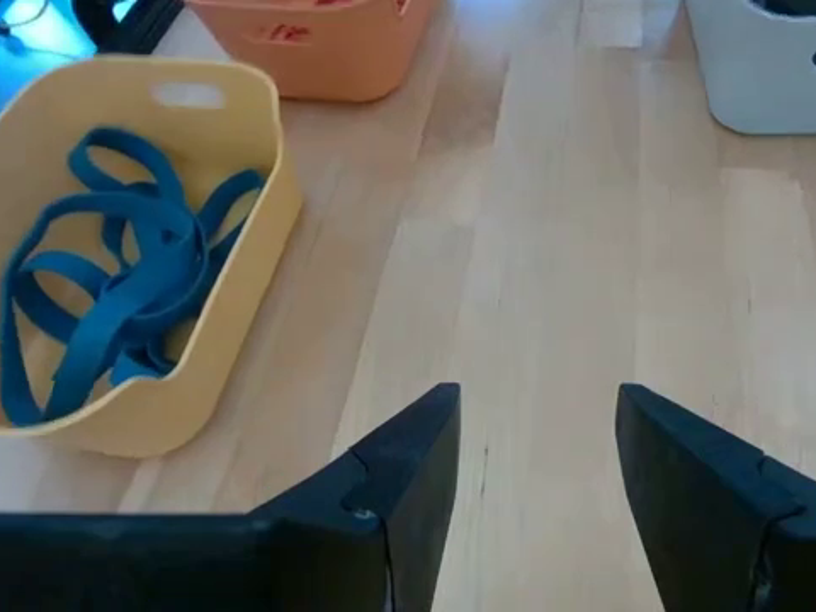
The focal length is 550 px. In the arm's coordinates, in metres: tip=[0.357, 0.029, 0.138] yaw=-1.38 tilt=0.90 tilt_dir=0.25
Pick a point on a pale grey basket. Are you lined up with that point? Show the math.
Pale grey basket: at (777, 94)
Where the gripper would land, going straight down: (547, 536)
Offset right in the image ≈ 0.147 m
Offset up in the image ≈ 0.231 m
Image right, in the arm's axes = (cos(yaw), sin(yaw)) = (cos(-1.38), sin(-1.38)) = (0.190, -0.982)
Image up, in the arm's axes = (-sin(yaw), cos(yaw)) = (0.982, 0.190)
Move = offset right · image right + offset up · image up = 0.147 · (0.190, -0.982) + 0.231 · (0.982, 0.190) = (0.255, -0.100) m
Target = tip + move = (0.357, 0.029) + (0.255, -0.100) = (0.612, -0.071) m
Distance to move = √(0.255² + (-0.100)²) = 0.274 m
Lined up (within 0.02 m)? 0.274 ≥ 0.02, so no
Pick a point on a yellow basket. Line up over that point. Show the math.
Yellow basket: at (194, 104)
Where the gripper would land, going straight down: (547, 536)
Offset right in the image ≈ -0.188 m
Offset up in the image ≈ 0.225 m
Image right, in the arm's axes = (cos(yaw), sin(yaw)) = (cos(-1.38), sin(-1.38)) = (0.190, -0.982)
Image up, in the arm's axes = (-sin(yaw), cos(yaw)) = (0.982, 0.190)
Move = offset right · image right + offset up · image up = -0.188 · (0.190, -0.982) + 0.225 · (0.982, 0.190) = (0.185, 0.227) m
Target = tip + move = (0.357, 0.029) + (0.185, 0.227) = (0.542, 0.256) m
Distance to move = √(0.185² + 0.227²) = 0.293 m
Lined up already (within 0.02 m)? 0.293 ≥ 0.02, so no
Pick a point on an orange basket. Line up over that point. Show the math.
Orange basket: at (330, 48)
Where the gripper would land, going straight down: (547, 536)
Offset right in the image ≈ -0.118 m
Offset up in the image ≈ 0.276 m
Image right, in the arm's axes = (cos(yaw), sin(yaw)) = (cos(-1.38), sin(-1.38)) = (0.190, -0.982)
Image up, in the arm's axes = (-sin(yaw), cos(yaw)) = (0.982, 0.190)
Move = offset right · image right + offset up · image up = -0.118 · (0.190, -0.982) + 0.276 · (0.982, 0.190) = (0.249, 0.168) m
Target = tip + move = (0.357, 0.029) + (0.249, 0.168) = (0.606, 0.197) m
Distance to move = √(0.249² + 0.168²) = 0.300 m
Lined up already (within 0.02 m)? 0.300 ≥ 0.02, so no
